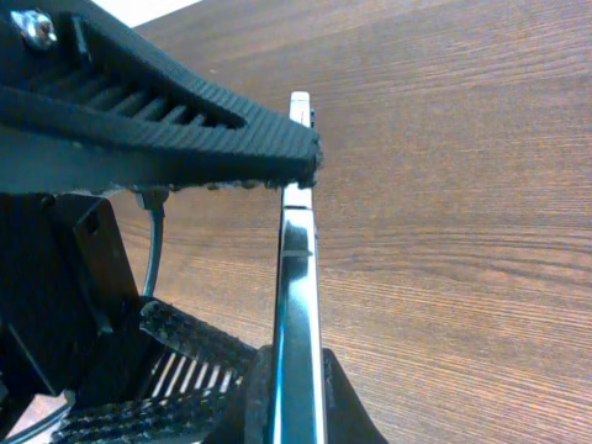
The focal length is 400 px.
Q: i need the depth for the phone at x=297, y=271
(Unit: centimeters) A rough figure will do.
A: 9 cm
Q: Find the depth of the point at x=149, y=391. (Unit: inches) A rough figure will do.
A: 6 in
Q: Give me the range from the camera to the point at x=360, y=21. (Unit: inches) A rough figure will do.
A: 18 in
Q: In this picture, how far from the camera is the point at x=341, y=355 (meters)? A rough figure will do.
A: 0.32 m
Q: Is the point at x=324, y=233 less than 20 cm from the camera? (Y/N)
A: N
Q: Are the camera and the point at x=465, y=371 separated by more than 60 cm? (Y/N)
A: N
